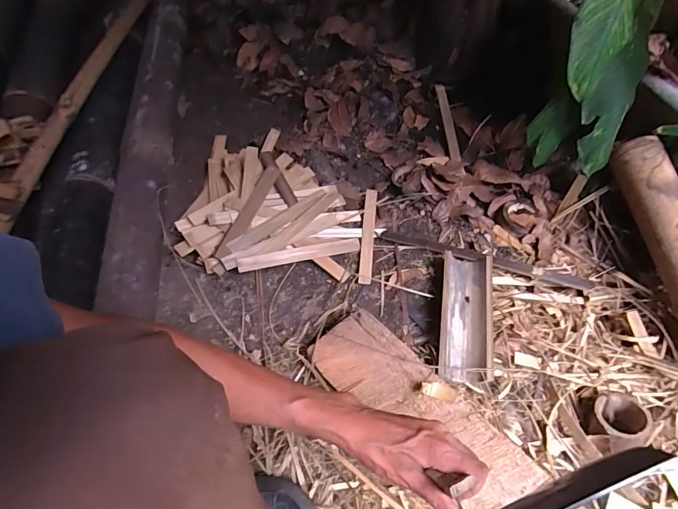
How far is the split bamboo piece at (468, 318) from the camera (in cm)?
68.8
